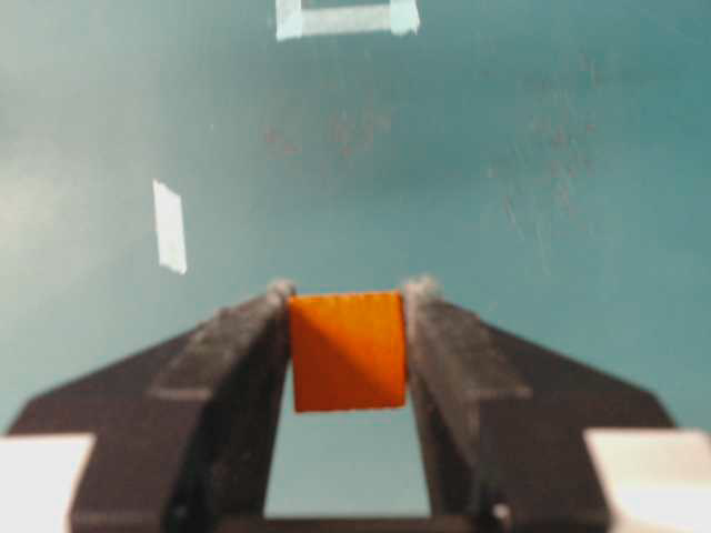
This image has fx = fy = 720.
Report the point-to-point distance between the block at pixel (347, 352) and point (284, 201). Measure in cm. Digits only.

18.0

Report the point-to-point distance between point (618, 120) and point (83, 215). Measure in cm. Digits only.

24.2

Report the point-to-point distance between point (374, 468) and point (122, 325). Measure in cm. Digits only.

12.6

